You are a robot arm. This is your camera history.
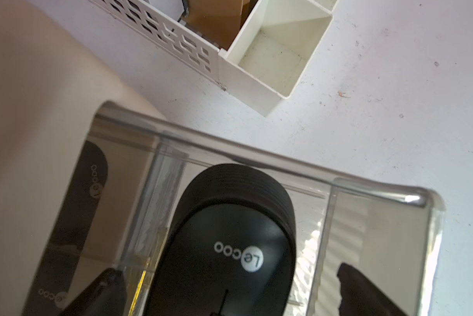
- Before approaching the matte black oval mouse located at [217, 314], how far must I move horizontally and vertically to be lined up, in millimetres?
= 4 to the left; 12 down
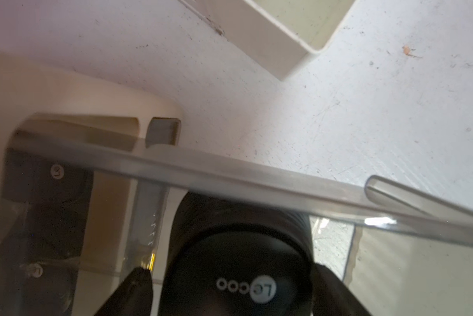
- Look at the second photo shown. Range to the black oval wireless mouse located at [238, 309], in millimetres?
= 85
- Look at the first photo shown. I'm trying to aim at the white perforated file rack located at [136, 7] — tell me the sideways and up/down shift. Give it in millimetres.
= 88 to the left; 77 up
